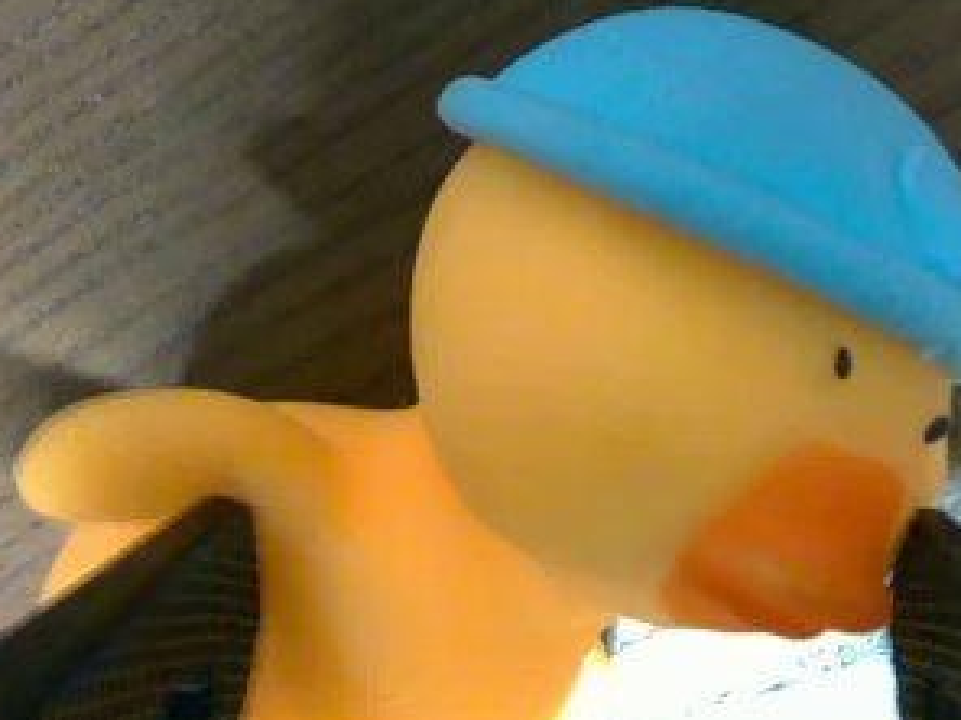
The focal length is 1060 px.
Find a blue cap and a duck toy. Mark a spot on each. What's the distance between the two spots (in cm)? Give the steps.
Blue cap: at (683, 108), depth ≈ 7.7 cm
Duck toy: at (706, 329), depth ≈ 7.5 cm
Gap in the image plane ≈ 1.6 cm
Depth gap = 7.7 − 7.5 = 0.2 cm
Straight-line distance = √(gap in the image plane² + depth gap²) = √(1.6² + 0.2²) = 1.6 cm
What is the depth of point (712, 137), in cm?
7.6
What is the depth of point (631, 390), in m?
0.077
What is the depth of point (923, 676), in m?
0.085
